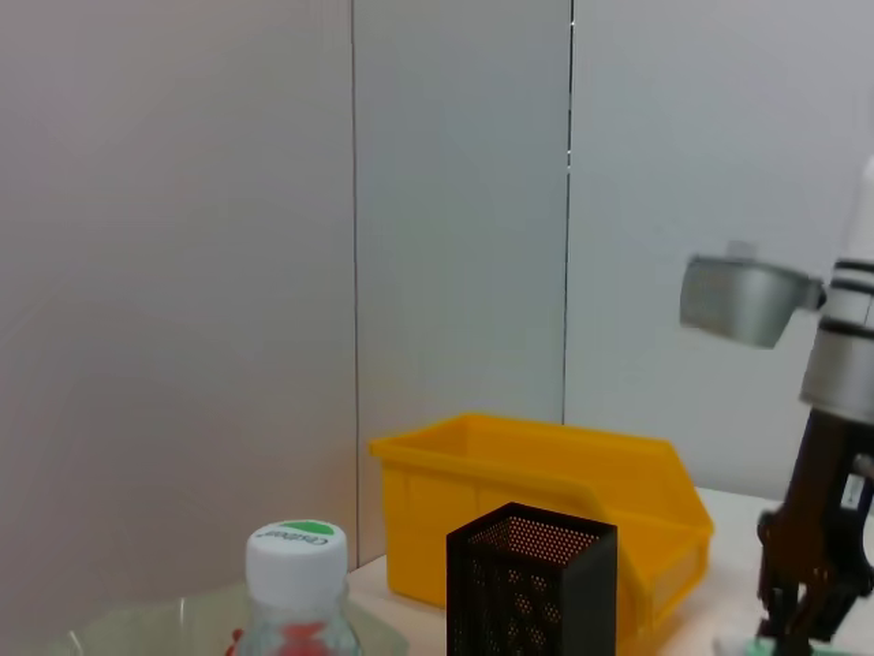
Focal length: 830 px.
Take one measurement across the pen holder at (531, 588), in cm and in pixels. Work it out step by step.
Physical size ≈ 9.7 cm
Edges: (447, 579), (617, 579)
Apparent size = 617 − 447 = 170 px
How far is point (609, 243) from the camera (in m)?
0.978
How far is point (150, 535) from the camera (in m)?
0.510
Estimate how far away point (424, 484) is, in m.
0.596
